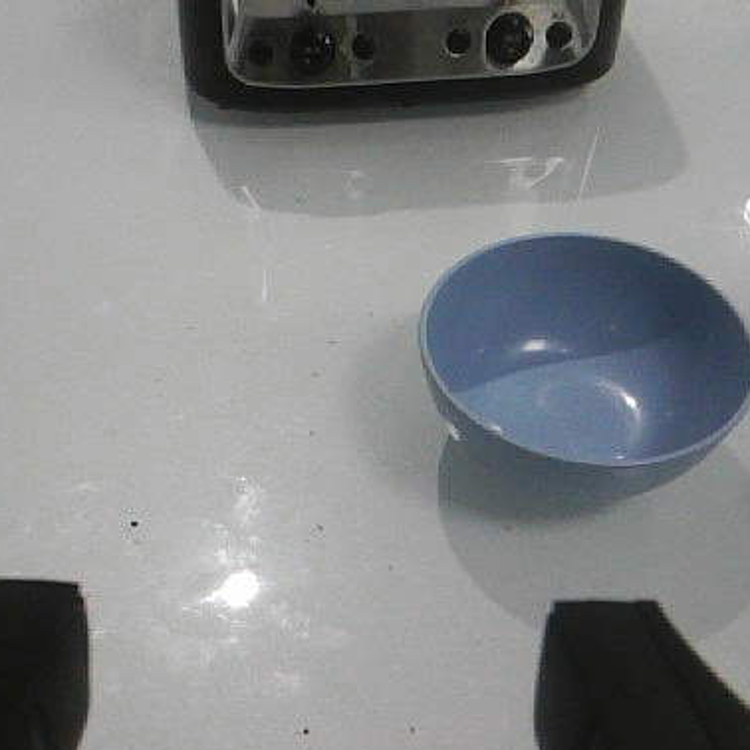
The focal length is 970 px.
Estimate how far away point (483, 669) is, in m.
0.36
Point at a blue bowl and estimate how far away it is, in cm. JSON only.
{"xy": [588, 366], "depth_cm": 45.3}
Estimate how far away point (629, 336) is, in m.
0.45
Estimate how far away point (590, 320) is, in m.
0.45
